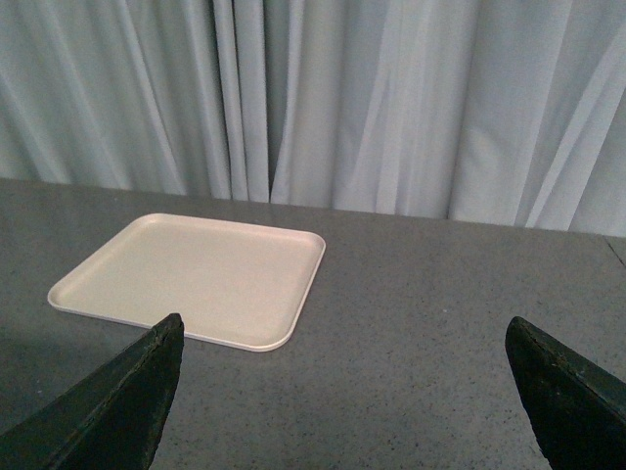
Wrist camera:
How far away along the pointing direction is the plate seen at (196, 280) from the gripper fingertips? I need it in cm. 32.9 centimetres
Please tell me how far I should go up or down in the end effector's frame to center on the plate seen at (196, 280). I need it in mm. down 225 millimetres
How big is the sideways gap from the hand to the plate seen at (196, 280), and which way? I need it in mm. left 159 millimetres
